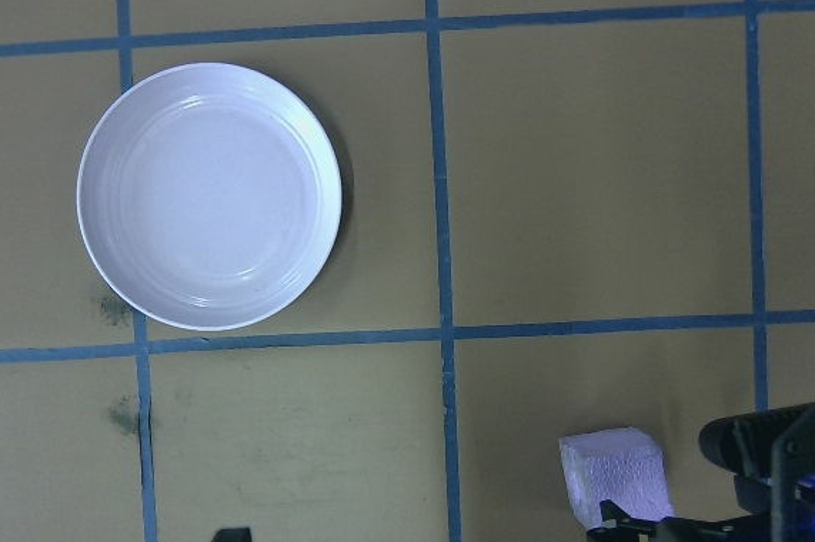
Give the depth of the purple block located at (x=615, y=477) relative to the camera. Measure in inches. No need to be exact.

18 inches, roughly.

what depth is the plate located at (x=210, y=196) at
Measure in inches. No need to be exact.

Roughly 20 inches.

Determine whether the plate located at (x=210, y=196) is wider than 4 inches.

Yes

